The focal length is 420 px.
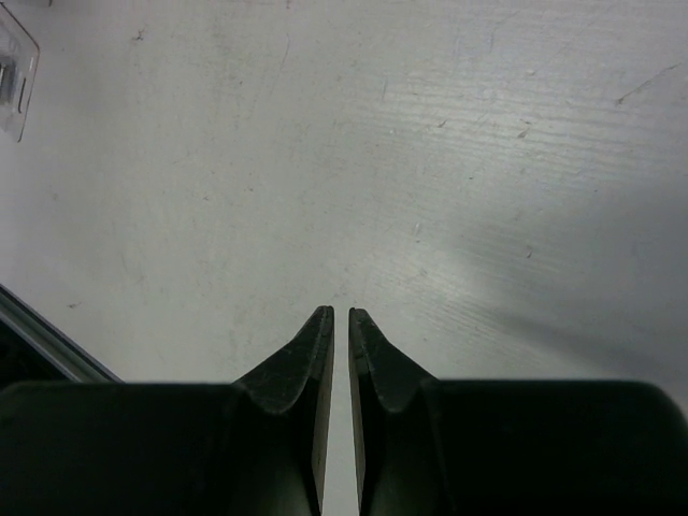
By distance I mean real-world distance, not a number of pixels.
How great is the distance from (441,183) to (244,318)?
0.16 meters

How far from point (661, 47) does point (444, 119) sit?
0.271ft

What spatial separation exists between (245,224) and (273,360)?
190mm

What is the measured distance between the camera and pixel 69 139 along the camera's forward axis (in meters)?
0.37

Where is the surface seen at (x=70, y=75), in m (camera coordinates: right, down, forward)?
(-0.232, -0.154, 0.357)

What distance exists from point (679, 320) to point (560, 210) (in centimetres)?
6.0

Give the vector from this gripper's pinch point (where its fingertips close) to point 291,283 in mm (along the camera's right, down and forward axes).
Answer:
(-28, -2, 110)

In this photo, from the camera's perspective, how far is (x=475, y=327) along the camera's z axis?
7.98 inches

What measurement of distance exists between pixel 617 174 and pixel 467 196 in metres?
0.06

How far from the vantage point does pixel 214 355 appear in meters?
0.31

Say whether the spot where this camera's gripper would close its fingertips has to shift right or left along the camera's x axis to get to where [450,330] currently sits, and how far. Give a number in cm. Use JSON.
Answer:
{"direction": "right", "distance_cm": 5.7}

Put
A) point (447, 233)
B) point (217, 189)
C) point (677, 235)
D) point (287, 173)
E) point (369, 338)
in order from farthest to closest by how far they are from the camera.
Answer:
point (217, 189)
point (287, 173)
point (447, 233)
point (677, 235)
point (369, 338)

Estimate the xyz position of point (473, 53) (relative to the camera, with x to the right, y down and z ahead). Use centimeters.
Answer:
(5.8, -9.0, 18.6)

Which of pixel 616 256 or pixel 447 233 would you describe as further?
pixel 447 233

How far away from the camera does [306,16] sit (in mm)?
228

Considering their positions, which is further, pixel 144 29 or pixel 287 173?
pixel 144 29

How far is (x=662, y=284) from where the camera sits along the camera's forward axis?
0.16 meters

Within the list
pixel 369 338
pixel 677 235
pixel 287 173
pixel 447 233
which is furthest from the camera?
pixel 287 173

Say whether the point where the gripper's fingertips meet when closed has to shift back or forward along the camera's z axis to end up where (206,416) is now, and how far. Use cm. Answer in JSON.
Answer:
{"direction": "back", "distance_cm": 11.2}

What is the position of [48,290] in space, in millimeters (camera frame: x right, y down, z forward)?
(-302, 35, 432)

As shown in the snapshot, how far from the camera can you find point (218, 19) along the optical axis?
0.857 feet

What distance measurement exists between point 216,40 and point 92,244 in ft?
0.72

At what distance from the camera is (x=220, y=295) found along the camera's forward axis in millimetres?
295

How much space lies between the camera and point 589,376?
0.18m

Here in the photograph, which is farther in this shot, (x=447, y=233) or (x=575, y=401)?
(x=447, y=233)

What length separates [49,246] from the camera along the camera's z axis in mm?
419

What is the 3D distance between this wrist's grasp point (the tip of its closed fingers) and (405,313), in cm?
8.1
